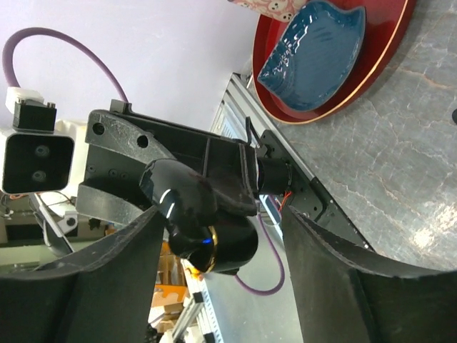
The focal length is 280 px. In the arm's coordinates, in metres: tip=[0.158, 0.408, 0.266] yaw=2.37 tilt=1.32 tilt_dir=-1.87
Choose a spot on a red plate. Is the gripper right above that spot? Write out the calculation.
Red plate: pixel (388, 16)
Spot straight below the gripper: (452, 212)
Gap right in the image: about -0.030 m
Gap up in the image: about 0.234 m
Image right, in the arm's axes = (cos(yaw), sin(yaw)) = (cos(2.37), sin(2.37)) = (-0.717, 0.697)
Image up, in the arm's axes = (-sin(yaw), cos(yaw)) = (-0.697, -0.717)
Move = gap right * image right + gap up * image up = -0.030 * (-0.717, 0.697) + 0.234 * (-0.697, -0.717) = (-0.142, -0.189) m
Target = tip + move = (0.158, 0.408) + (-0.142, -0.189) = (0.016, 0.219) m
Distance to move = sqrt((-0.142)^2 + (-0.189)^2) = 0.236 m
Lined up (within 0.02 m)? 0.236 >= 0.02, so no
